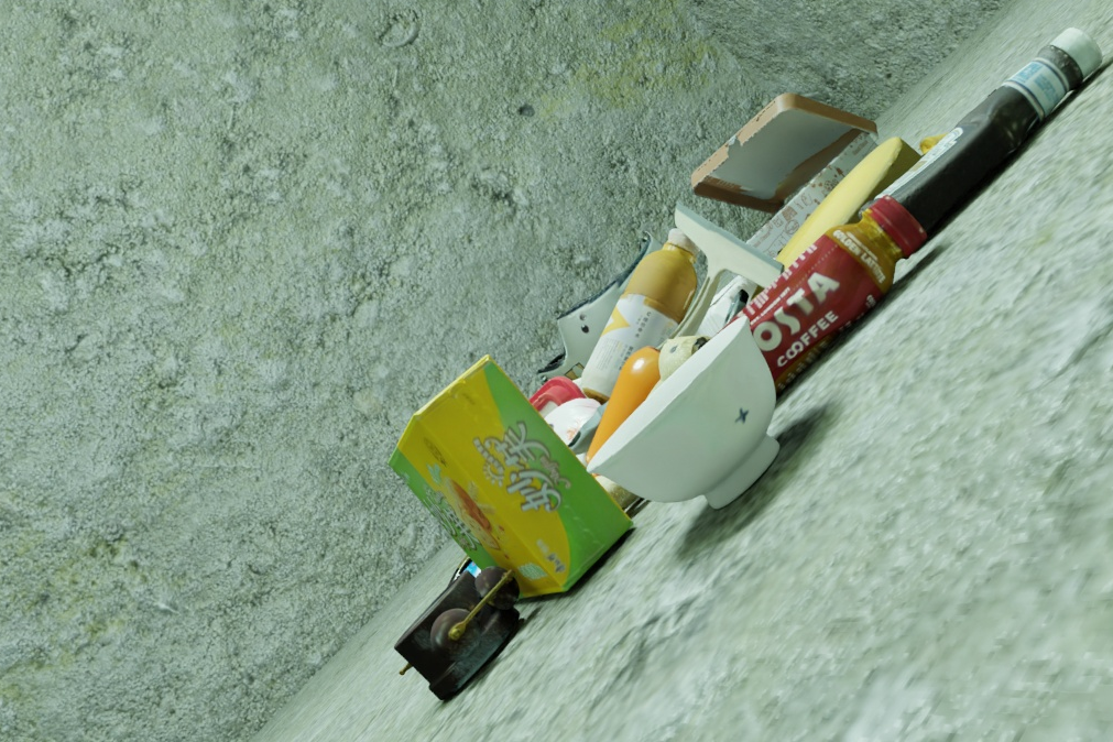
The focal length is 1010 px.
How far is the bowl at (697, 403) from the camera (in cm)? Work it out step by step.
Edges: (748, 321), (596, 474)
Physical size ≈ 11.5 cm
Size in the image = sqrt((748 - 596)^2 + (474 - 321)^2) = 216 px
Distance from the camera = focal length * physical size / size in the image = 1010 * 11.5 / 216 = 53.8 cm
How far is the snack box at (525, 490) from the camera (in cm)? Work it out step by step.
Edges: (428, 402), (581, 578)
Physical size ≈ 17.7 cm
Size in the image = sqrt((581 - 428)^2 + (578 - 402)^2) = 233 px
Distance from the camera = focal length * physical size / size in the image = 1010 * 17.7 / 233 = 76.7 cm
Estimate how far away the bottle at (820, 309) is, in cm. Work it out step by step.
Edges: (761, 354), (912, 214)
Physical size ≈ 13.5 cm
Size in the image = sqrt((912 - 761)^2 + (354 - 214)^2) = 206 px
Distance from the camera = focal length * physical size / size in the image = 1010 * 13.5 / 206 = 66.2 cm
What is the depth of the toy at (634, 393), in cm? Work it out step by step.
Edges: (694, 335), (621, 507)
Physical size ≈ 13.7 cm
Size in the image = sqrt((694 - 621)^2 + (507 - 335)^2) = 187 px
Distance from the camera = focal length * physical size / size in the image = 1010 * 13.7 / 187 = 74.0 cm
